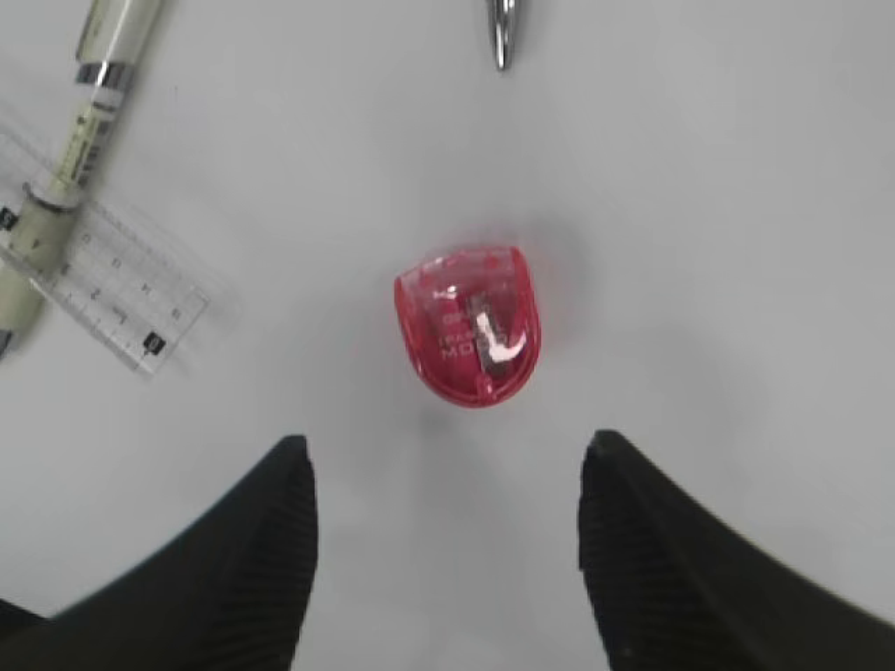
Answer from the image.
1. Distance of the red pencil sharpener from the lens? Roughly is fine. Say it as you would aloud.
one hundred eighty millimetres
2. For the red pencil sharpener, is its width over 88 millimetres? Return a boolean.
false
